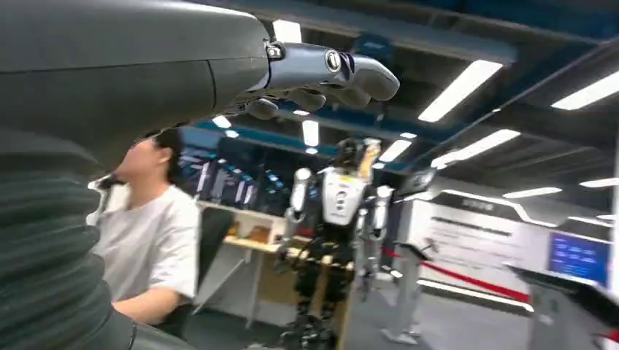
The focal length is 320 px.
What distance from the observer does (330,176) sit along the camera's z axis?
1.905 meters

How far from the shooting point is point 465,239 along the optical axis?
444.1 centimetres

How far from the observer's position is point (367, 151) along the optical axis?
6.433 feet

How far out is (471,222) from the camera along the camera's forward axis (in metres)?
4.509

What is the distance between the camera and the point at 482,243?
4459 millimetres

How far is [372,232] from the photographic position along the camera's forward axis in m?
1.970

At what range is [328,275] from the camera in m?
1.949

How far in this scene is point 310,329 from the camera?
6.444 feet

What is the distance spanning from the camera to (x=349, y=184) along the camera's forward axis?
1.903 metres
